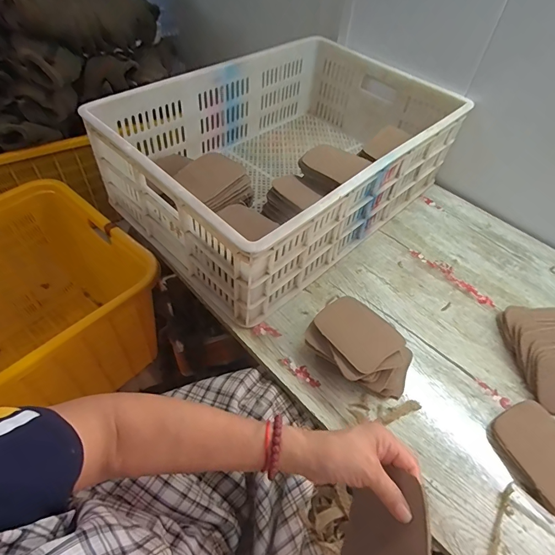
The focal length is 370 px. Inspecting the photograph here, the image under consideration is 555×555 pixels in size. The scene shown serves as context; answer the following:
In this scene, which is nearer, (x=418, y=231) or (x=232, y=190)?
(x=232, y=190)

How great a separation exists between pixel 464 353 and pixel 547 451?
0.525 ft

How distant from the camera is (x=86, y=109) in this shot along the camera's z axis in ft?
2.008

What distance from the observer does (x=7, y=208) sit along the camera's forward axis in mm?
1033

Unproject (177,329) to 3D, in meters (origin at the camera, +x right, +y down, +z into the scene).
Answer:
(-0.266, 0.138, 0.994)

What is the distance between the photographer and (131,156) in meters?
0.544

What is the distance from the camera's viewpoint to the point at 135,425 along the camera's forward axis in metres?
0.343

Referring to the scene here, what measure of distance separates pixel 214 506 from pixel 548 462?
16.37 inches

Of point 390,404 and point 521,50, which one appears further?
point 521,50

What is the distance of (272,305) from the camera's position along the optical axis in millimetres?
610

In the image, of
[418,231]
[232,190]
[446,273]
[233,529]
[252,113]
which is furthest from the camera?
[252,113]

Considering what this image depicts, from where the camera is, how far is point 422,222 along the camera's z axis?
0.797m

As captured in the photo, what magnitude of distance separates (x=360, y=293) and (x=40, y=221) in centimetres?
103.7

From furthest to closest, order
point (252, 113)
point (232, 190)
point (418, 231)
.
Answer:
1. point (252, 113)
2. point (418, 231)
3. point (232, 190)

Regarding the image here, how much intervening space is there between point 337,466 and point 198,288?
14.34 inches

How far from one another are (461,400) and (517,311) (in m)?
0.187

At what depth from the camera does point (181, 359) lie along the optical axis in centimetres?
99.3

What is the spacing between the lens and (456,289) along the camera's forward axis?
2.216 feet

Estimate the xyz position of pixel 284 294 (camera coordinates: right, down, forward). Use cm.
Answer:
(1.2, 2.8, 62.1)

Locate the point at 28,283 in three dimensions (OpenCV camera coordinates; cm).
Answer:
(-81.1, 2.0, 121.3)

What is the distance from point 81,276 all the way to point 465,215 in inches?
48.99

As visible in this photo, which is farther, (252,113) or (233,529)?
(252,113)

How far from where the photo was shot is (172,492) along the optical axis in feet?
1.444
